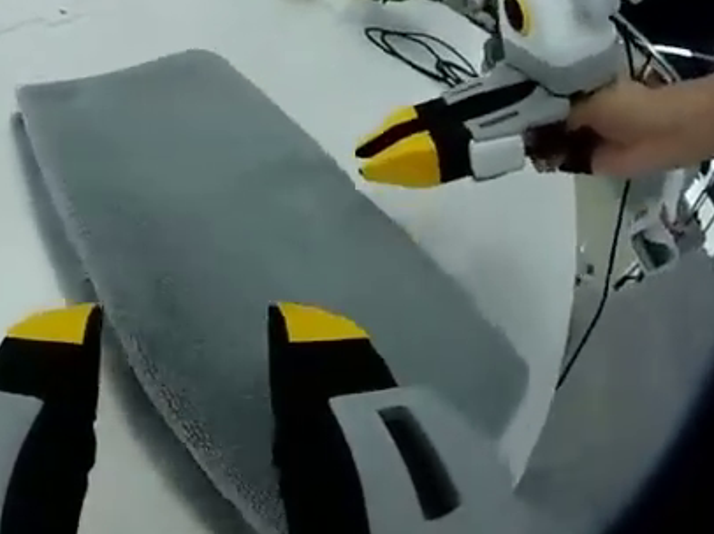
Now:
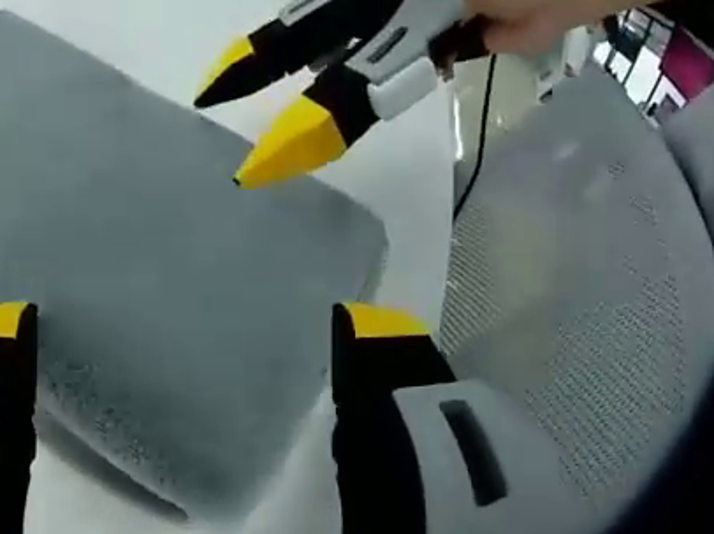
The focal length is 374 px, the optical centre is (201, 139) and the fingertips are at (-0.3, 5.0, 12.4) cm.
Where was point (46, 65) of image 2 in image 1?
[253, 130]
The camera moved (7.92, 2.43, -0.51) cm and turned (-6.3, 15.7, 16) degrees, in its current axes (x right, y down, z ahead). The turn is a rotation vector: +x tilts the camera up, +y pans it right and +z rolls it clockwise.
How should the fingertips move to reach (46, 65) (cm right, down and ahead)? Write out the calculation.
Same point in image 1: (253, 130)
Lens distortion: too large to triangulate
Depth ~ 27.6 cm
Right of the camera ~ -12.4 cm
Down from the camera ~ -5.8 cm
Offset = (right, down, depth) - fingertips = (-12.4, -5.8, 27.6) - (-0.3, 5.0, 12.4) = (-12.1, -10.8, 15.2) cm
Between the fingers? no
